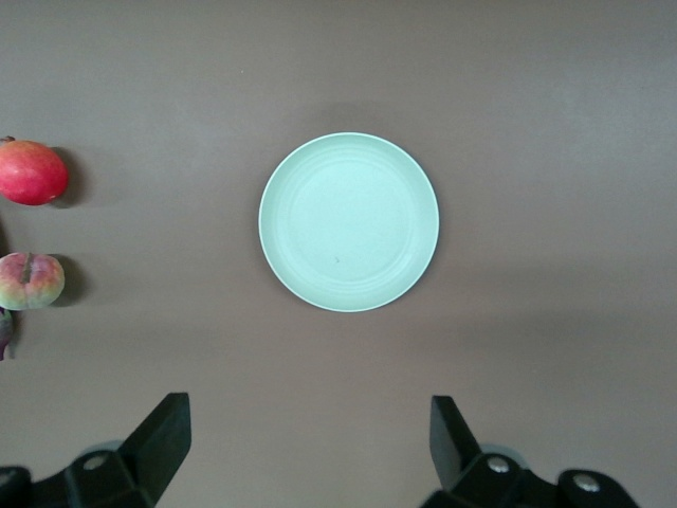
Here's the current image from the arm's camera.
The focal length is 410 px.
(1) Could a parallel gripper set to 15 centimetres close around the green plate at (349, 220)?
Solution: No
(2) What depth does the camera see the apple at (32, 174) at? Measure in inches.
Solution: Approx. 19.5 inches
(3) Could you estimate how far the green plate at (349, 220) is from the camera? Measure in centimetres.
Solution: Approx. 53.0 centimetres
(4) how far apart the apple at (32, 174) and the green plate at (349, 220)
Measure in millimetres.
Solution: Approx. 393 millimetres
